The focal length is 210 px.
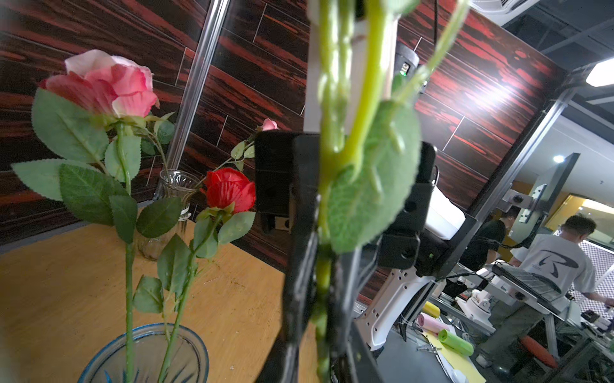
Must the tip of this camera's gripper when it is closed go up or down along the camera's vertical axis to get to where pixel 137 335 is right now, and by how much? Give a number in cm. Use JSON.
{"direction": "down", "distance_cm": 8.6}

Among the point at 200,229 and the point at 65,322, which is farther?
the point at 65,322

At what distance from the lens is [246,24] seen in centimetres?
66.9

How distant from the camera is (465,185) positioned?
697 millimetres

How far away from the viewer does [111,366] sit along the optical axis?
0.20 meters

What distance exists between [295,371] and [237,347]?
52.7cm

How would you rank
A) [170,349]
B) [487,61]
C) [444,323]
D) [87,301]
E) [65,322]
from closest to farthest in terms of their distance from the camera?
[170,349] < [65,322] < [87,301] < [487,61] < [444,323]

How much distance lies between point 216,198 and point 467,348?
1111mm

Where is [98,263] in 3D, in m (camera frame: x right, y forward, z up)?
(-0.491, 0.485, -0.146)

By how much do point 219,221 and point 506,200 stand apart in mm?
823

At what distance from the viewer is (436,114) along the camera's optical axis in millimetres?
663

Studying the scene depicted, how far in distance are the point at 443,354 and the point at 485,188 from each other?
1.939ft

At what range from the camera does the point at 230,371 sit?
42.9cm

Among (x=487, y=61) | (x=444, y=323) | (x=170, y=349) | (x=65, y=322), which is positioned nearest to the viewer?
(x=170, y=349)

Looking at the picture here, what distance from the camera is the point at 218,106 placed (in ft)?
2.40

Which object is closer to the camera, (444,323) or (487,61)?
(487,61)

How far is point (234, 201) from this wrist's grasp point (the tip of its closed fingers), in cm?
21.3

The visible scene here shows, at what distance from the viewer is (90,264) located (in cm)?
47.3

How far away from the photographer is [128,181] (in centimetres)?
22.1

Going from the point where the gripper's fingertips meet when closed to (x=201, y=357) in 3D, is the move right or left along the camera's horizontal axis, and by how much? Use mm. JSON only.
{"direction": "left", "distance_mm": 125}

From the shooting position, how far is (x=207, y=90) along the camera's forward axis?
2.380 feet

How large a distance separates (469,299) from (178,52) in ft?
5.66

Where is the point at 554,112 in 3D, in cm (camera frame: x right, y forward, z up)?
(70.0, 62.5, 22.4)

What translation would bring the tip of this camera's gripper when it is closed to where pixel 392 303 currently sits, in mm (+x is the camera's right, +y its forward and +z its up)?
(165, 360, -167)

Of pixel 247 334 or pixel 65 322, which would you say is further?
pixel 247 334

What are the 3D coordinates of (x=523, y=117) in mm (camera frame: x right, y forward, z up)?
(626, 642, 216)

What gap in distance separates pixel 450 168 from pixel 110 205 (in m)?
0.80
